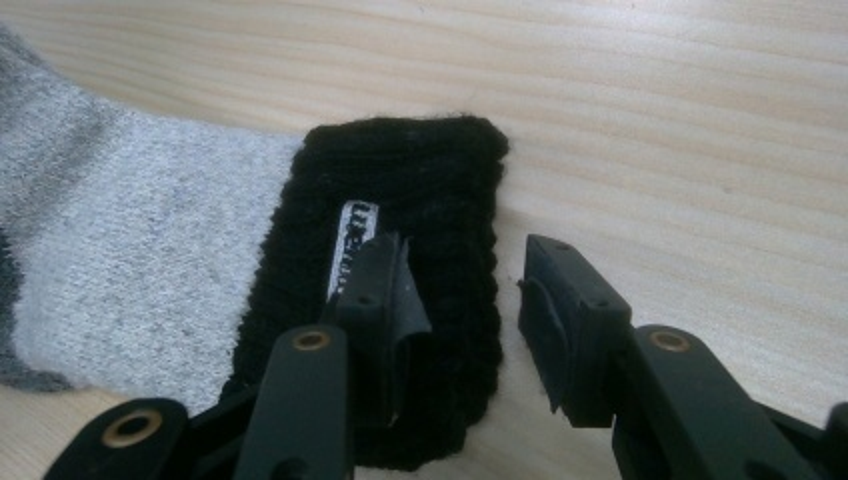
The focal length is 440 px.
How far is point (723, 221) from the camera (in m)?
0.122
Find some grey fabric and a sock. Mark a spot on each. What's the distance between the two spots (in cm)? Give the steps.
Grey fabric: pixel (139, 193), depth ≈ 17.0 cm
Sock: pixel (169, 259), depth ≈ 15.8 cm
Difference in the image plane ≈ 3.2 cm
Depth difference = 17.0 - 15.8 = 1.2 cm
Total distance = √(difference in the image plane² + depth difference²) = √(3.2² + 1.2²) = 3.4 cm
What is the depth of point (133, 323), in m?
0.151
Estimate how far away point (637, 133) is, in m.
0.136
